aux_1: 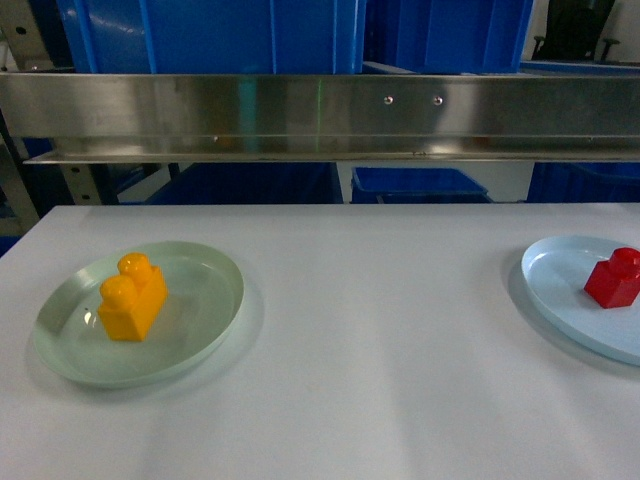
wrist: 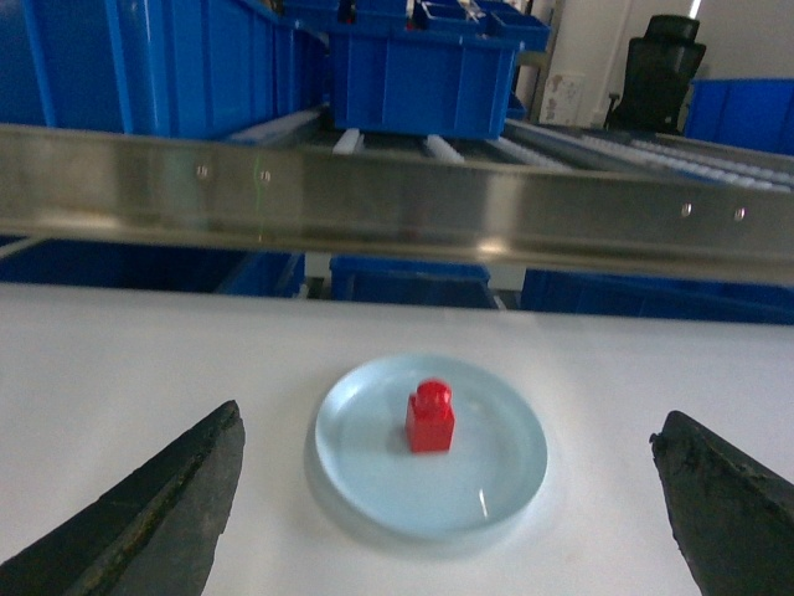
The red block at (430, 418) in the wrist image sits 14.9 inches from the camera.
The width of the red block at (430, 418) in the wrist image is 1.4 inches.
